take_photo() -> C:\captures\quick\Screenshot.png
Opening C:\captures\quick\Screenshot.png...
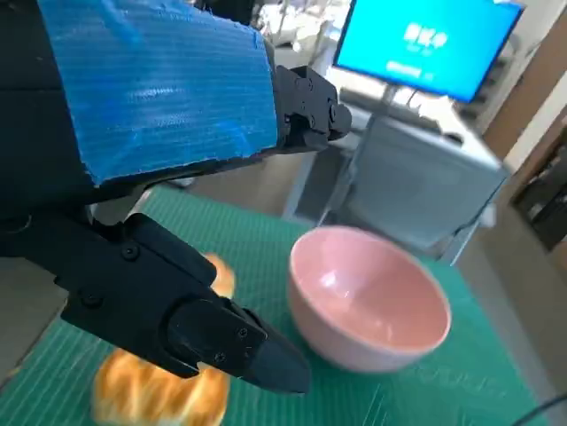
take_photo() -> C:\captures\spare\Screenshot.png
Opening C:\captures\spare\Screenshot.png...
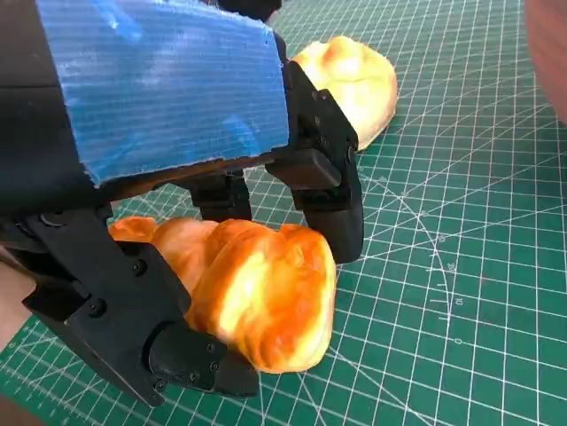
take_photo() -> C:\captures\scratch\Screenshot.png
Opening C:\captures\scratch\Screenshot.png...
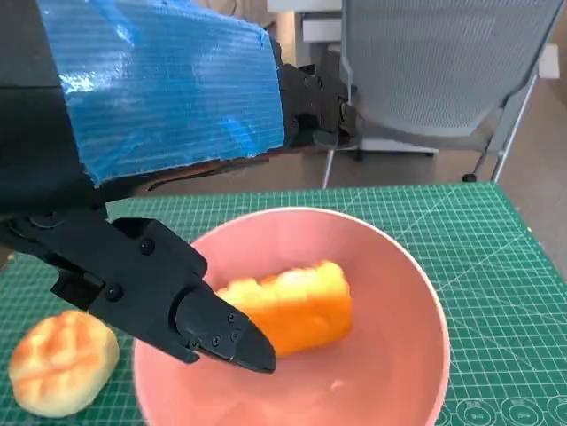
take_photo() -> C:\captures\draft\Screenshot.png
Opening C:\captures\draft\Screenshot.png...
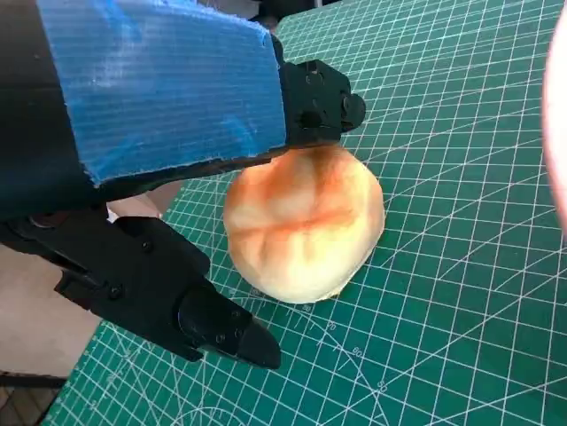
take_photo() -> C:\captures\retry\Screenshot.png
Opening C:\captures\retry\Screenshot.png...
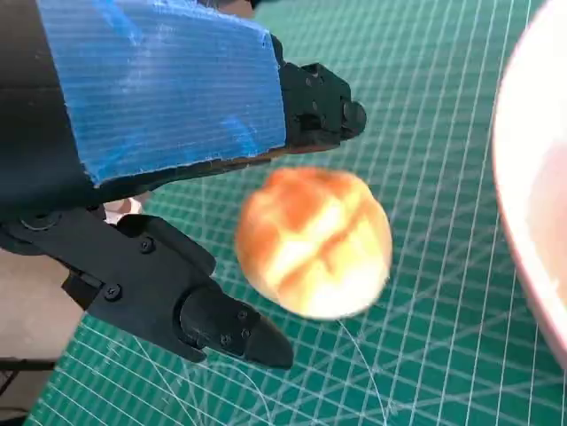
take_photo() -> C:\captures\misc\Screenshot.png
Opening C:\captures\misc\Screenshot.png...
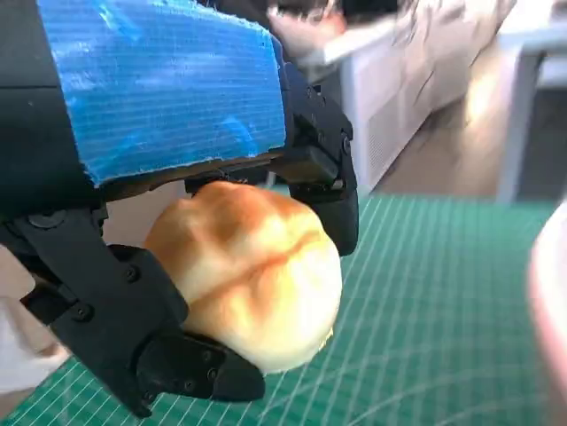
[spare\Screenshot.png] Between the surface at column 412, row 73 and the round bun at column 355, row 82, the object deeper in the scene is the surface at column 412, row 73.
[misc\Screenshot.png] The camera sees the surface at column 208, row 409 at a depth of 0.18 m.
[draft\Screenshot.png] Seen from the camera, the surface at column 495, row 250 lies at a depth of 0.14 m.
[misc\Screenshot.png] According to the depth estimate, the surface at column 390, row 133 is 1.88 m from the camera.
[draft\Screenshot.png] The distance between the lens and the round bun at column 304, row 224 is 0.14 m.
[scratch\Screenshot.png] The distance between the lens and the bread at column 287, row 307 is 0.24 m.
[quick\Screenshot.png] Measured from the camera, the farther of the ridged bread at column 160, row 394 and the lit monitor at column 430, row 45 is the lit monitor.
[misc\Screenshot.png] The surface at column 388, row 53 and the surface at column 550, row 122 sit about 0.81 m from each other.
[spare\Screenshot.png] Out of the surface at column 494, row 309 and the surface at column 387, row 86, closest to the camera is the surface at column 494, row 309.
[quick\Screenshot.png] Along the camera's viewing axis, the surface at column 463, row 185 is 1.09 m out.
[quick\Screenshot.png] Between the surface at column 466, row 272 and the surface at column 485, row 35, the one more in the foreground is the surface at column 485, row 35.
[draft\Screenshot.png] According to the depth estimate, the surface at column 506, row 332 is 0.12 m from the camera.
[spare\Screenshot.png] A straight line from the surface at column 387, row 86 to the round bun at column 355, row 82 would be 0.02 m long.
